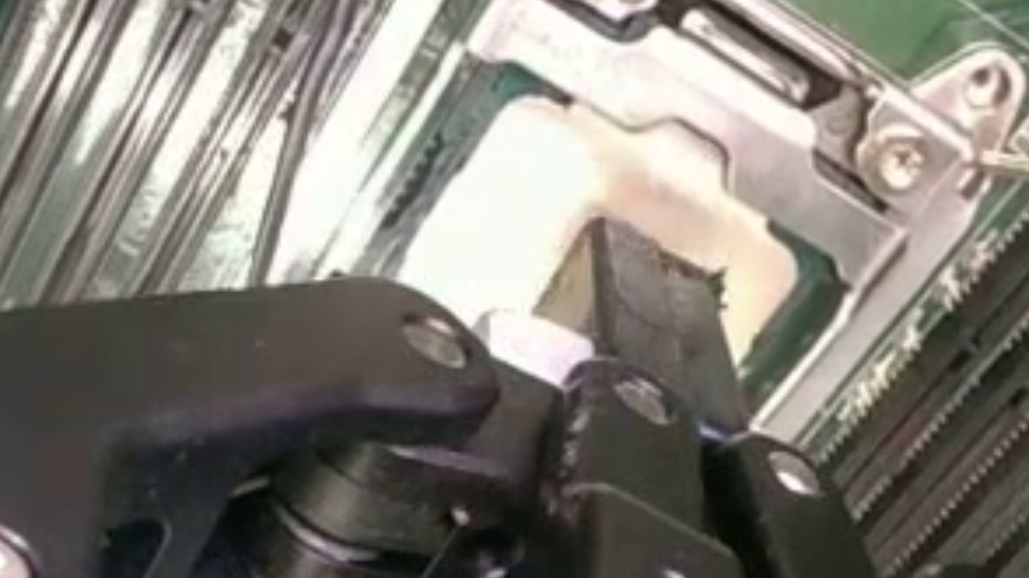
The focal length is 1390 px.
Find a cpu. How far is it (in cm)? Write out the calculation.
Position in the image: (467, 194)
Endpoints: (434, 203), (779, 235)
Apparent size = sqrt((779 - 434)**2 + (235 - 203)**2) = 346 px
True size ~ 4.3 cm
Depth = focal length * true size / apparent size = 1390 * 4.3 / 346 = 17.3 cm
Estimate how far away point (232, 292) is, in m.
0.11
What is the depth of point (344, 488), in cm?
10.9
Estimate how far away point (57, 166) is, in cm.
17.4
